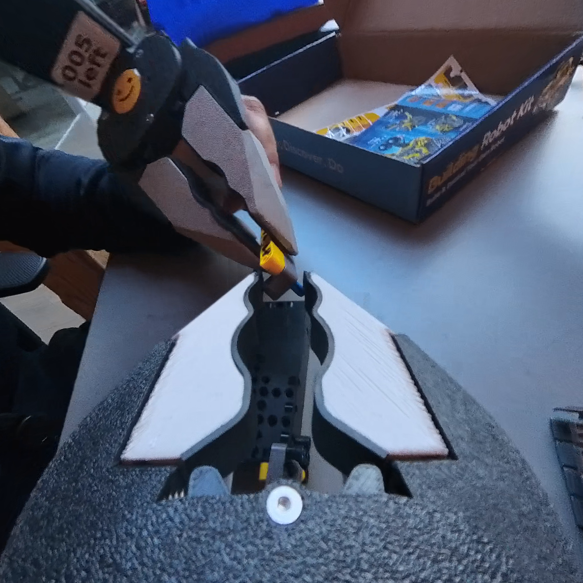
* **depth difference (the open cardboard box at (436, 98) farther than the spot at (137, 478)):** 321 mm
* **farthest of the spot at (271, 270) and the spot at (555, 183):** the spot at (555, 183)
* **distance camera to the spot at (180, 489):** 60 mm
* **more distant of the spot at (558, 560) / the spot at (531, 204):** the spot at (531, 204)
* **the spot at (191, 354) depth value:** 87 mm
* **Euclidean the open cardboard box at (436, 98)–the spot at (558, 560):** 443 mm
